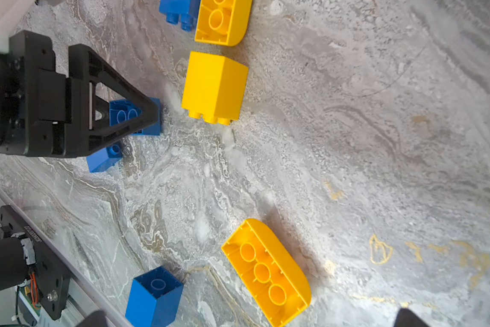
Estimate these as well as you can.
### Trimming the picture strip by strip from its top, does the yellow lego at 273,277 survive longer than the yellow brick at 216,76?
yes

### Scanning this photo from top to bottom, which do you reach first, the yellow lego at 273,277 or the yellow brick at 216,76?
the yellow brick

